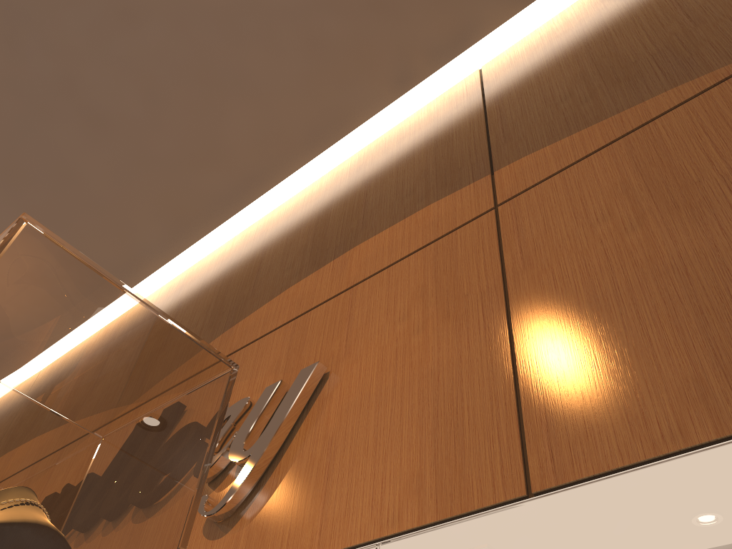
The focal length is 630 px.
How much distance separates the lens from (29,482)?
717 millimetres

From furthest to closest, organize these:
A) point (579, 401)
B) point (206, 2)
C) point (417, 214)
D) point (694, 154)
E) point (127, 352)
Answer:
point (206, 2)
point (417, 214)
point (694, 154)
point (579, 401)
point (127, 352)

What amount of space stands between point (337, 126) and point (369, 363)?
1.04m

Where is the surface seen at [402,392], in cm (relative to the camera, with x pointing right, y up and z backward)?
(8, -25, -133)

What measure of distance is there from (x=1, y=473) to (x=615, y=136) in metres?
1.28

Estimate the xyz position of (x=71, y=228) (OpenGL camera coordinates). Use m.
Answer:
(-1.23, 0.19, -2.65)

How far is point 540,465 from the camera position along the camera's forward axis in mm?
1003

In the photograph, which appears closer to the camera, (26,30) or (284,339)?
(284,339)

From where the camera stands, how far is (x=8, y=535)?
2.22ft

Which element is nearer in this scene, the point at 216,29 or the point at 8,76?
the point at 216,29

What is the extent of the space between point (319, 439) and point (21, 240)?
796mm

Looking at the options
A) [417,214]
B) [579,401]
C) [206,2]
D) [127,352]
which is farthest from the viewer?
[206,2]

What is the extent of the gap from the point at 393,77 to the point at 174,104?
2.53 feet

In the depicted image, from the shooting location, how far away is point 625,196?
1.25 metres

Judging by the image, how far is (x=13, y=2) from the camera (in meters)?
2.01

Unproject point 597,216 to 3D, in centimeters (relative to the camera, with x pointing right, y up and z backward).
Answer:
(46, 12, -127)

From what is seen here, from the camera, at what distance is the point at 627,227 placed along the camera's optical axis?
120cm

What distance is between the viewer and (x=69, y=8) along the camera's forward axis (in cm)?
201

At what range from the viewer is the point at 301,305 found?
188cm

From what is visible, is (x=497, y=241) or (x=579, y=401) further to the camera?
(x=497, y=241)

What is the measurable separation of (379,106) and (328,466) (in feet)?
4.19

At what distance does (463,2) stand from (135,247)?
65.1 inches

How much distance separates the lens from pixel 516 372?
1.16 metres
